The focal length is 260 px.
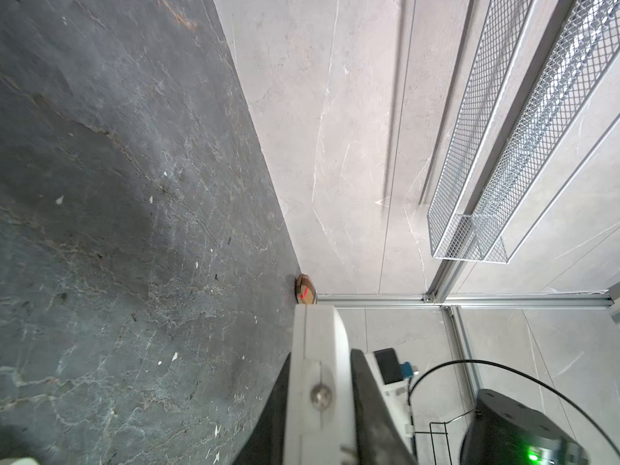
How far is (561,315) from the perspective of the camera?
2.581 feet

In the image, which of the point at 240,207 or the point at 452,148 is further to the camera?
the point at 452,148

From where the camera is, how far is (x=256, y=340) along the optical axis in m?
0.383

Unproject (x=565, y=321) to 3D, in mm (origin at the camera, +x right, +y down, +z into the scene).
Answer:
(803, 262, 776)

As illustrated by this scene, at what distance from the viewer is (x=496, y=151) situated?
41.9 cm

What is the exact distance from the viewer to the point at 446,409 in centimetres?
71.5

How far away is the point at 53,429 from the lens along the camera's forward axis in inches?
5.25

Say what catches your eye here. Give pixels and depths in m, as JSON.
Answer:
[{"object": "remote control", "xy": [317, 329], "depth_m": 0.078}]

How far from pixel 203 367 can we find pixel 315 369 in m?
0.223

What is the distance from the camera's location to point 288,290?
578mm

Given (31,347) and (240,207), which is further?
(240,207)

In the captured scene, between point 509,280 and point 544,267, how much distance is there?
9.2 cm

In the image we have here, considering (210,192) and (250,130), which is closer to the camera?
(210,192)

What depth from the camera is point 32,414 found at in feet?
0.411

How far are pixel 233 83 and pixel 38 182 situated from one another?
0.247m

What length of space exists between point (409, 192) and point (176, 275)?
43.9 centimetres

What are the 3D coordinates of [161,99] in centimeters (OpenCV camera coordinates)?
(-11.2, -9.5, 20.1)

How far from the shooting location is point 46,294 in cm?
13.0
